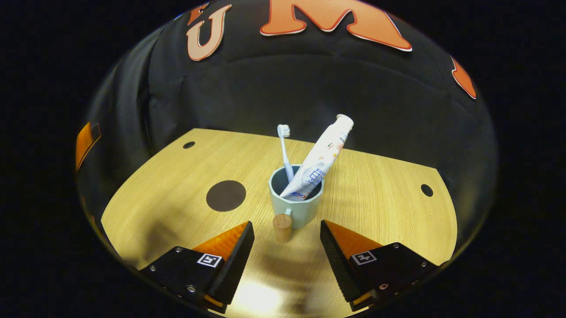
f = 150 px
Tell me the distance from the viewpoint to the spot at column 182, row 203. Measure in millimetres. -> 267 millimetres
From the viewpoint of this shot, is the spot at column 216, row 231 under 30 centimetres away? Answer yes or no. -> Yes
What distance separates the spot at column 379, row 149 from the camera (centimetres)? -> 37.0 centimetres
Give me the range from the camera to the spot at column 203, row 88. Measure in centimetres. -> 43.2 centimetres
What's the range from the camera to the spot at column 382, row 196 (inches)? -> 10.6 inches
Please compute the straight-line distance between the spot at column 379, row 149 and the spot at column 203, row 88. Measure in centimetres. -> 68.2 centimetres
